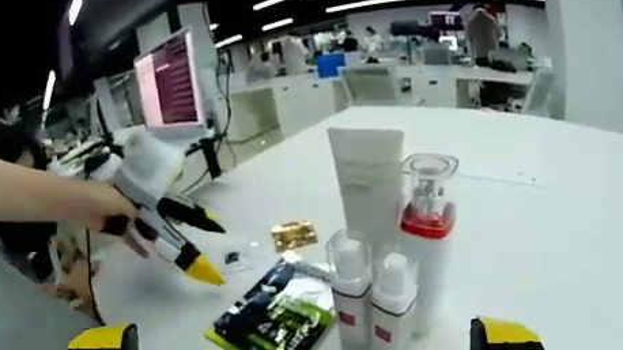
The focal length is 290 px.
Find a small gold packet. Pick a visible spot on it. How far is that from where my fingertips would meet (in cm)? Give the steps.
Where the fingertips would meet: at (326, 316), depth ≈ 12.8 cm
Small gold packet: at (297, 234), depth ≈ 43.7 cm
Forward = object depth - fingertip depth = 43.7 - 12.8 = 30.9 cm
Right of the fingertips ≈ -2.0 cm
Down from the fingertips ≈ -0.1 cm
Straight-line distance = √(forward² + right² + down²) = √(30.9² + (-2.0)² + (-0.1)²) = 31.0 cm
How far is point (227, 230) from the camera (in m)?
0.488
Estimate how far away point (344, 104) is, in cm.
256.9
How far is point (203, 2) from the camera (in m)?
3.884
